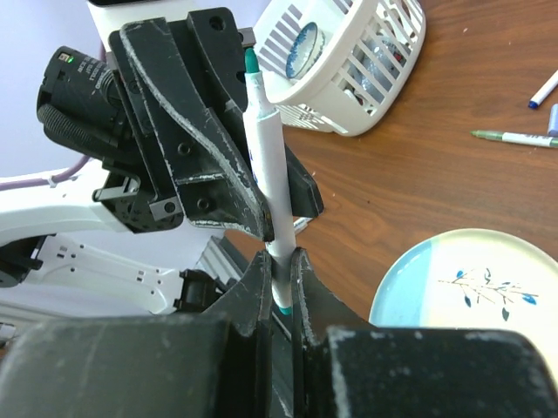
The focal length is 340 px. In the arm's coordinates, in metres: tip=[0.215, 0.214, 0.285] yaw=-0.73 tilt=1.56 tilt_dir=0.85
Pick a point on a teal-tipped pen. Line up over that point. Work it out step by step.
Teal-tipped pen: pixel (250, 60)
Going straight down, the gripper lands at: (526, 366)
Gap right in the image ≈ 0.049 m, ignoring height (the point only appears left of the landing spot because of the viewpoint)
Gap up in the image ≈ 0.026 m
Image right, in the arm's axes = (cos(yaw), sin(yaw)) = (cos(-0.73), sin(-0.73)) = (0.745, -0.667)
Image up, in the arm's axes = (-sin(yaw), cos(yaw)) = (0.667, 0.745)
Move = gap right × image right + gap up × image up = 0.049 × (0.745, -0.667) + 0.026 × (0.667, 0.745) = (0.054, -0.013) m
Target = tip + move = (0.215, 0.214) + (0.054, -0.013) = (0.269, 0.201) m
Distance to move = √(0.054² + (-0.013)²) = 0.056 m
Lined up already (within 0.02 m)? 0.056 ≥ 0.02, so no
